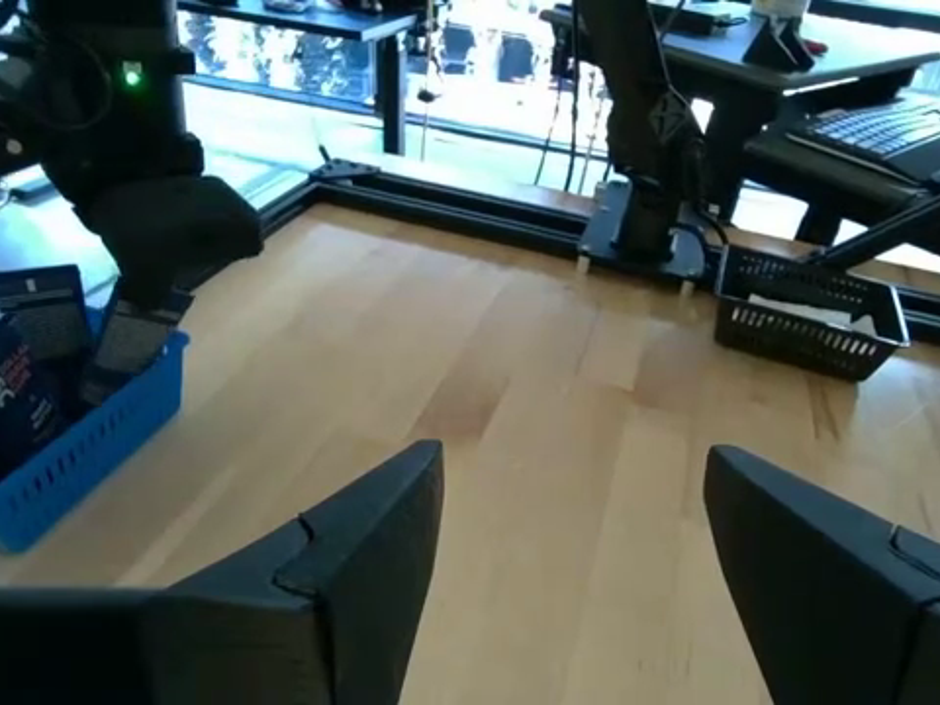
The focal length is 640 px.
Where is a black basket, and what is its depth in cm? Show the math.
Location: (780, 335)
Edges: (717, 291), (908, 343)
Size in the image = √((908 − 717)² + (343 − 291)²) = 198 px
Actual size ≈ 17.1 cm
Depth = focal length × actual size ÷ size in the image = 640 × 17.1 ÷ 198 = 55.3 cm
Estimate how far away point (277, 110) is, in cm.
340.8
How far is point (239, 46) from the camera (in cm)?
323.3
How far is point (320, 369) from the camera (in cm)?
47.8
